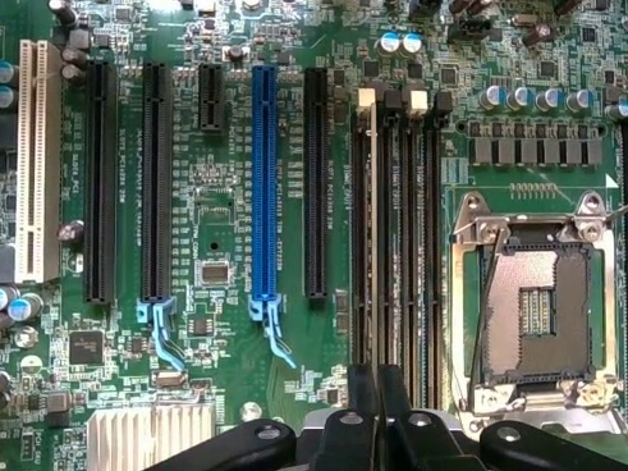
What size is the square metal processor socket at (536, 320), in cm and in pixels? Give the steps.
Physical size ≈ 5.8 cm
Endpoints: (536, 245), (537, 381)
Apparent size = sqrt((537 - 536)^2 + (381 - 245)^2) = 136 px
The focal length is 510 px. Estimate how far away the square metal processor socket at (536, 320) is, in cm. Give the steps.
Distance = focal length * physical size / apparent size = 510 * 5.8 / 136 = 21.8 cm
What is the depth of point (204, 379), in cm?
19.5
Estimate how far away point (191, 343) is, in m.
0.195
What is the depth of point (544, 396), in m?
0.211
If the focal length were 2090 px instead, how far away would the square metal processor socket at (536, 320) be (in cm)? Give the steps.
Distance = focal length * physical size / apparent size = 2090 * 5.8 / 136 = 89.1 cm
